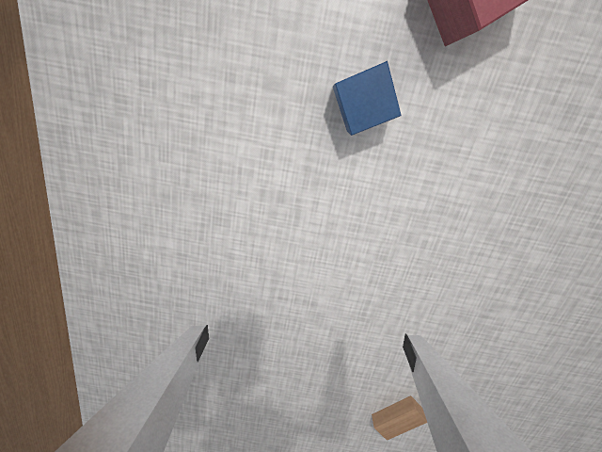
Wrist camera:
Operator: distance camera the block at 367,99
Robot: 7.9 inches
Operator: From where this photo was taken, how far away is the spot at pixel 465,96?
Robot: 9.0 inches
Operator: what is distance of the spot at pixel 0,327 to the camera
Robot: 45.5 inches
